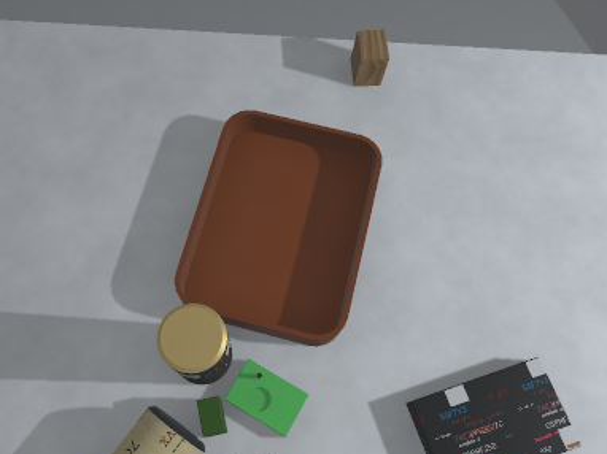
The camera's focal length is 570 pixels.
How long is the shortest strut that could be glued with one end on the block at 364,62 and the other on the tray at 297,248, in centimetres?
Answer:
9.4 cm
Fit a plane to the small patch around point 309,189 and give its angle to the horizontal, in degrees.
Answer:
0°
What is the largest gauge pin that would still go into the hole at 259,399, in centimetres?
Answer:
2.6 cm
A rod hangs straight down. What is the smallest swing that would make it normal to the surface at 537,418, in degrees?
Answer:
0°
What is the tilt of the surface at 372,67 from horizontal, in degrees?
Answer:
89°
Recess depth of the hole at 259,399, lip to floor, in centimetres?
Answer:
0.4 cm
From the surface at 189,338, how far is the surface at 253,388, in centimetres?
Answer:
12.6 cm
